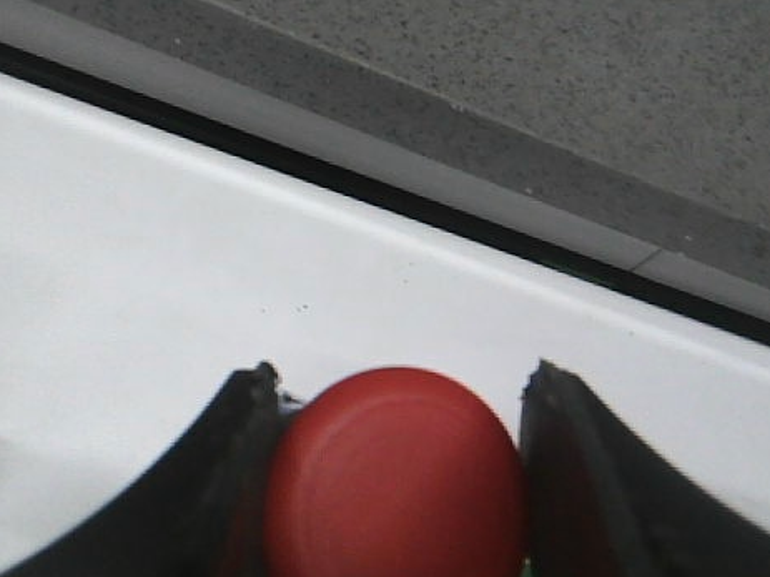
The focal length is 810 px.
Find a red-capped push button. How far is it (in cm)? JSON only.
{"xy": [398, 488], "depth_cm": 10.6}
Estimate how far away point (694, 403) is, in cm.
42.7
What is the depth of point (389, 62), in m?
0.332
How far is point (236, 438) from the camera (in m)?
0.097
